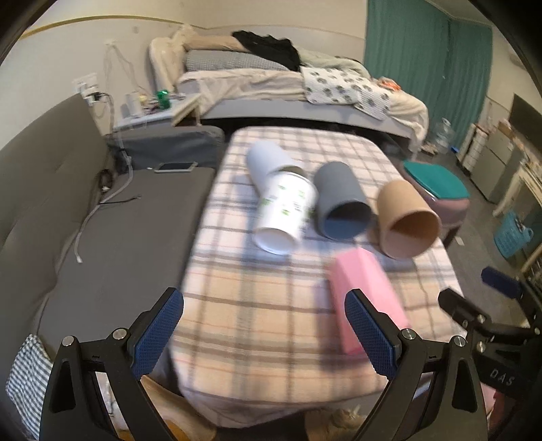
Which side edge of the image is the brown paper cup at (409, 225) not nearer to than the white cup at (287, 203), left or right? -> left
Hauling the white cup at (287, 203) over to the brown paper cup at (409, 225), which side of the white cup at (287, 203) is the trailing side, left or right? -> left
